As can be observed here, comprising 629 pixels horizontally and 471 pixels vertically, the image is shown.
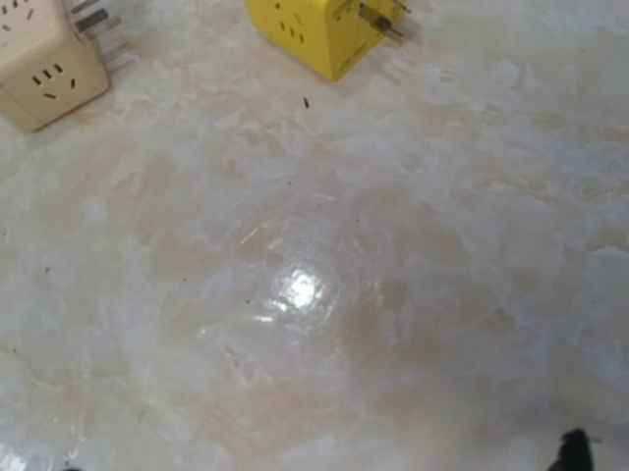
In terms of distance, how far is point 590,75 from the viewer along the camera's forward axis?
23.4 cm

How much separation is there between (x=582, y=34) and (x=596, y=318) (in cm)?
15.4

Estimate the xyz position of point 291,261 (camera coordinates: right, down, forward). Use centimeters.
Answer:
(-0.8, 1.1, 22.1)

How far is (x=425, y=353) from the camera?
20.3 cm

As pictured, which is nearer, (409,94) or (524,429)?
(524,429)

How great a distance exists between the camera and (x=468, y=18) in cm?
25.1

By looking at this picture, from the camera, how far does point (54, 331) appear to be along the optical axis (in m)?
0.222

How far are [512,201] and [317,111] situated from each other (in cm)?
10.2

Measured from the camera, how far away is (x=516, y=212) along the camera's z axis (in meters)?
0.217

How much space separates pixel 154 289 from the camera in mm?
223

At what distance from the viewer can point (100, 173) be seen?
9.65 inches

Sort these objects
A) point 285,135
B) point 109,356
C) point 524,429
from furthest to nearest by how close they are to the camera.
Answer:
point 285,135, point 109,356, point 524,429

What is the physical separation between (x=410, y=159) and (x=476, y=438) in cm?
12.6

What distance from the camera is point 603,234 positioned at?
209 millimetres

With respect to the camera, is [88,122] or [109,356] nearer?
[109,356]

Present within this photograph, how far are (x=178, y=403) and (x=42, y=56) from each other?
172 millimetres

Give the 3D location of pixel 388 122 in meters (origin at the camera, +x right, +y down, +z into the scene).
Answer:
(0.038, -0.055, 0.236)

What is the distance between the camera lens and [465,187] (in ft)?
0.730

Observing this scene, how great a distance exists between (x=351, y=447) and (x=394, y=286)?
70 millimetres

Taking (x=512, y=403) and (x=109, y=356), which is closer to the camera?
(x=512, y=403)

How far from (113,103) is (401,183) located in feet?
0.522

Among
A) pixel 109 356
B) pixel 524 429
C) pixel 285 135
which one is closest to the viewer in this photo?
pixel 524 429

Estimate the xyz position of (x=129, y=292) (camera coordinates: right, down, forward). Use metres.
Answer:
(-0.084, 0.026, 0.224)
